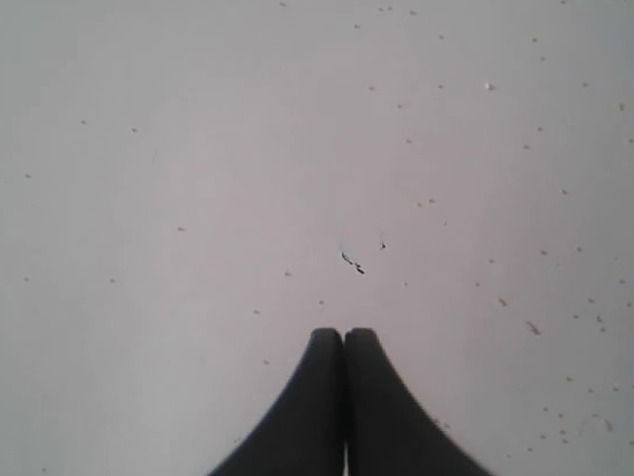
Judge whether pixel (401,257) lies more than 40 cm away from the camera. Reply YES or NO. Answer: NO.
Measure how far pixel (88,367) and pixel (554,291) are from each other. Report lengths in cm. Answer: ~22.6 cm
Is pixel (554,291) less than 40 cm from the camera? Reply YES or NO. Answer: YES.
Tell me if pixel (198,94) is beyond 21 cm from the camera. Reply YES or NO. Answer: YES.
What's the camera's distance to pixel (538,246) in cm? Answer: Depth: 26.3 cm.
How far is pixel (88,367) from where the picture was taken in cm? Answer: About 28.5 cm.
